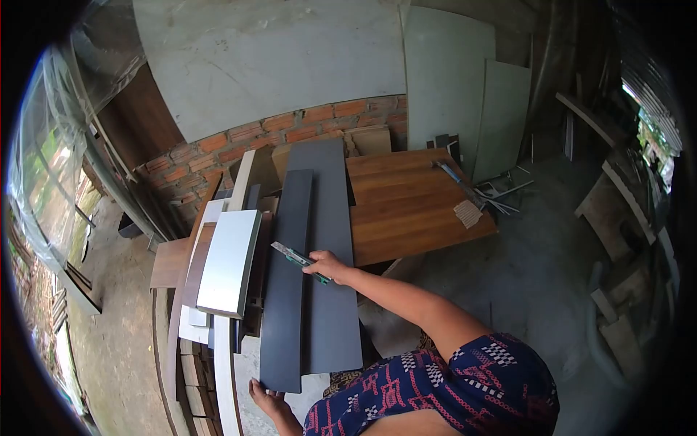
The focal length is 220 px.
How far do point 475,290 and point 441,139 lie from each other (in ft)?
2.966

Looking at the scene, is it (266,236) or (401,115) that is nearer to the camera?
(266,236)

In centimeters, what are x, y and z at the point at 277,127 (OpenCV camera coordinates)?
(-36.4, -40.1, 103.4)

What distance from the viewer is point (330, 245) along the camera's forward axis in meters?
0.638

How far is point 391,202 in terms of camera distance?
0.737 m

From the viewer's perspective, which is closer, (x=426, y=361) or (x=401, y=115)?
(x=426, y=361)

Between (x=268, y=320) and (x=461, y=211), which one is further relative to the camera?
(x=461, y=211)

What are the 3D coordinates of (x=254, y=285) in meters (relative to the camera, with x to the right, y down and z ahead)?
(-0.247, 0.200, 0.513)

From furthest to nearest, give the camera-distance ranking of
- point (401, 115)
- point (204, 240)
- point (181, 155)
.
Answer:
point (401, 115) > point (181, 155) > point (204, 240)

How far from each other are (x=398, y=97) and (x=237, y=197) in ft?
3.325

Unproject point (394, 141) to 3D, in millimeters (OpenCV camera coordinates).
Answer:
(279, -409, 1333)

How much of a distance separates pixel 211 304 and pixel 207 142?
866 millimetres

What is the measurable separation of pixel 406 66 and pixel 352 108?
368 mm

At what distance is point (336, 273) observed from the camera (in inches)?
18.43

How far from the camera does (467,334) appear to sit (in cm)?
23.7

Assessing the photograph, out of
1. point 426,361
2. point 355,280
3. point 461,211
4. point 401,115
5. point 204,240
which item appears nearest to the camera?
point 426,361

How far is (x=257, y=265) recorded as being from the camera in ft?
1.746

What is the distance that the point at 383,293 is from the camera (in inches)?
16.24

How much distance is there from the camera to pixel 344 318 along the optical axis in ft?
1.629

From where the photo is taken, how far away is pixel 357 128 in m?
1.166

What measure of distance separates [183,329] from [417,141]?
4.279ft

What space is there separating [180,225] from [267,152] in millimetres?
805

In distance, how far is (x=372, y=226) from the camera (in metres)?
0.685
